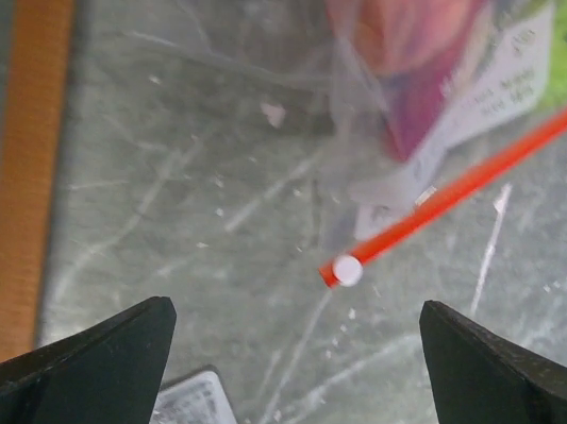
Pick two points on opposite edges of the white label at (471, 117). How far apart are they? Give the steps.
Real span ≈ 11.9 cm
Opposite edges: (384, 205), (551, 37)
Span in the image = sqrt((551 - 384)^2 + (205 - 37)^2) = 237 px
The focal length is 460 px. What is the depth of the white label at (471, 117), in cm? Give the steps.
Depth = focal length * real span / span in the image = 460 * 11.9 / 237 = 23.1 cm
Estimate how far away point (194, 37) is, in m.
0.23
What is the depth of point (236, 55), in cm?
23.9
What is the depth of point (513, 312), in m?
0.36
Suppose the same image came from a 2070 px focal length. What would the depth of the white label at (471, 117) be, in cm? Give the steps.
Depth = focal length * real span / span in the image = 2070 * 11.9 / 237 = 103.9 cm
